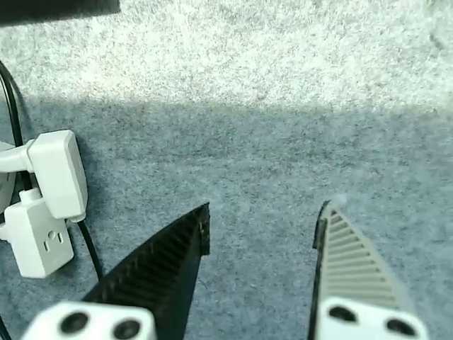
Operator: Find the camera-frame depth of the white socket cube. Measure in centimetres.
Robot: roughly 19.7cm
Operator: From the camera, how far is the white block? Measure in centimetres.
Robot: roughly 17.8cm
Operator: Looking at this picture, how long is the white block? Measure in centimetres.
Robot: roughly 5.2cm
